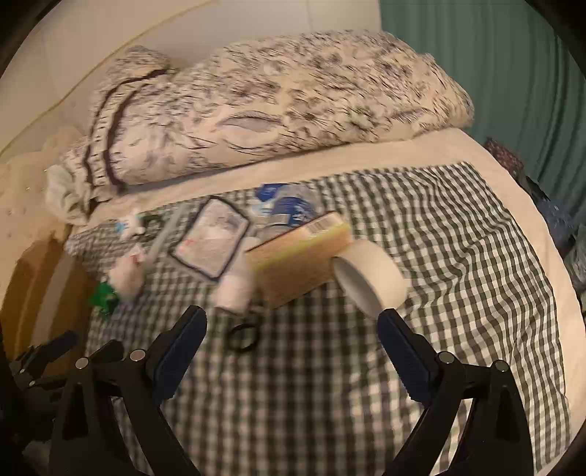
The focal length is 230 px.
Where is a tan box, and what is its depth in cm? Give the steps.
Location: (289, 265)
Edge pixels: (256, 282), (351, 235)
Apparent size = √((351 - 256)² + (282 - 235)²) = 106 px
True size ≈ 10.6 cm
Distance = focal length × true size / apparent size = 230 × 10.6 / 106 = 23.0 cm
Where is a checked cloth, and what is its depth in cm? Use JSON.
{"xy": [318, 400], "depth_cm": 18.0}
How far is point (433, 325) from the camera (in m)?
0.196
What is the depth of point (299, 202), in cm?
27.5
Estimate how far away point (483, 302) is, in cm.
19.3
